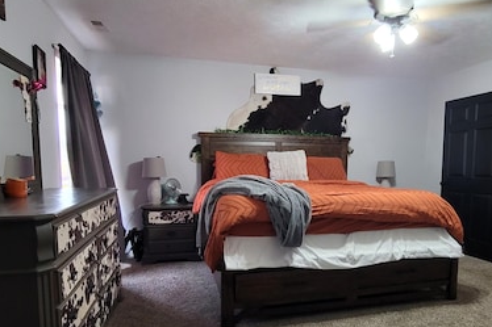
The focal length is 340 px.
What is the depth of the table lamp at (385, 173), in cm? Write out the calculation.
Edge pixels: (389, 159), (389, 186)
Real size ~ 36.9 cm
Apparent size = 186 - 159 = 27 px
Depth = focal length * real size / apparent size = 340 * 36.9 / 27 = 464.7 cm
